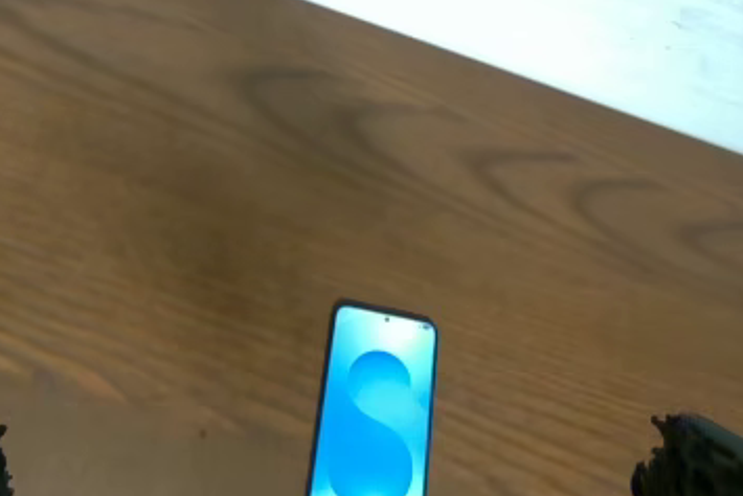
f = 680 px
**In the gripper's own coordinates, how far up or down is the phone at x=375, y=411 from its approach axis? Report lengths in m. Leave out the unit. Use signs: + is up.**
-0.239

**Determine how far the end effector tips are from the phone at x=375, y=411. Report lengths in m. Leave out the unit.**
0.364

